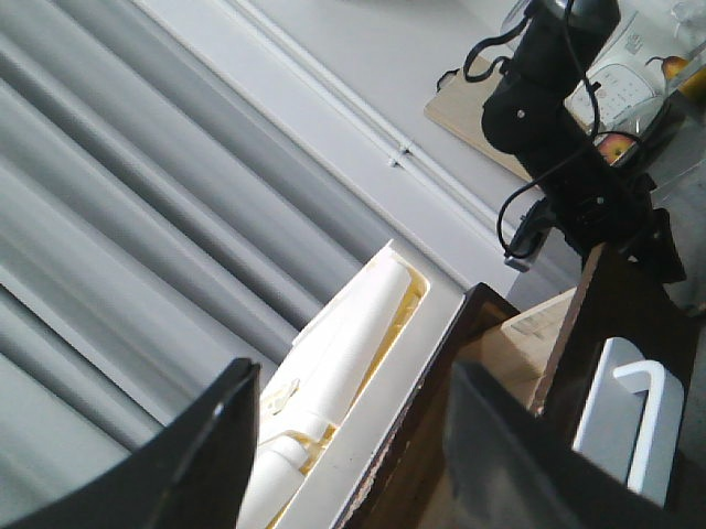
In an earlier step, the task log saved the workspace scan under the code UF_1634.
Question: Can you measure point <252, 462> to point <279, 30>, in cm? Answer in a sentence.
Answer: They're about 110.2 cm apart.

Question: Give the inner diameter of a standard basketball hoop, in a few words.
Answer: About 18 inches (46 cm)

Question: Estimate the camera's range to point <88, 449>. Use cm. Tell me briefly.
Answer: 71.8 cm or so.

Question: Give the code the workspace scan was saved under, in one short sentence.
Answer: The workspace scan was saved under the code UF_1634.

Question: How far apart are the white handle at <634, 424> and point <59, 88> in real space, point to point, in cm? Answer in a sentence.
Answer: It's about 95.0 cm.

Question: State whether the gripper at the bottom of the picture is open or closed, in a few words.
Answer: It is open.

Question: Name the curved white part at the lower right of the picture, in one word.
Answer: Handle

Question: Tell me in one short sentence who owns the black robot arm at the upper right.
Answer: I can't tell from the photo who owns the black robot arm.

